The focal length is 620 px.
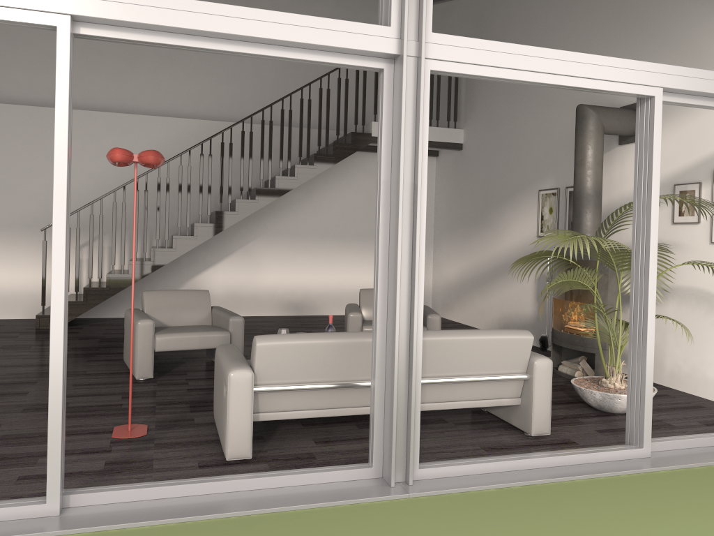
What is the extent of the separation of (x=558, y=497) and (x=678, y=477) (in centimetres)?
83

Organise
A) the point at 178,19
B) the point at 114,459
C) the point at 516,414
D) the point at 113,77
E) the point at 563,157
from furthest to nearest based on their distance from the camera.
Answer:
the point at 113,77
the point at 563,157
the point at 516,414
the point at 114,459
the point at 178,19

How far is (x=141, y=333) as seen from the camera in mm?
5228

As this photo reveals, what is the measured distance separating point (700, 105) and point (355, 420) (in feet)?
9.99

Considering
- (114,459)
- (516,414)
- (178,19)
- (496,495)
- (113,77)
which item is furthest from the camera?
(113,77)

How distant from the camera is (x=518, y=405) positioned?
13.6 feet

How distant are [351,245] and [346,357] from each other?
257 inches

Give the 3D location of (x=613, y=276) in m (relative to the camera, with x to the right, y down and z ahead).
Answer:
(2.31, 0.29, 5.57)

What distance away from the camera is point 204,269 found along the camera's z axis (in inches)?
372

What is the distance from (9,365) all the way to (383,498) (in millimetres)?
4345

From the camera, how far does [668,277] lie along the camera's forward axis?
5648 mm

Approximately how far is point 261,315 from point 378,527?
282 inches

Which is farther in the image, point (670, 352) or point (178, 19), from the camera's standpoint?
point (670, 352)

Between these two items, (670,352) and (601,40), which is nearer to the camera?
(670,352)

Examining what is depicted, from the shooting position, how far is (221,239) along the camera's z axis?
9.52 m

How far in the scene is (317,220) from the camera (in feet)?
32.7

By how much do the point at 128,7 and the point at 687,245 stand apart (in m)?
4.89

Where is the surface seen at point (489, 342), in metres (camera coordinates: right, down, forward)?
(0.84, 0.62, 3.89)

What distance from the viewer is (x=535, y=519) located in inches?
113

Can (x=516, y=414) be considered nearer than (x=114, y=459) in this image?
No

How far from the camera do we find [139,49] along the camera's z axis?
10056 millimetres

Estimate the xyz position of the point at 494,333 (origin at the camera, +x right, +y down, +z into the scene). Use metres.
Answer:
(0.87, 0.57, 3.92)

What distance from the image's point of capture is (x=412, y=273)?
319 cm
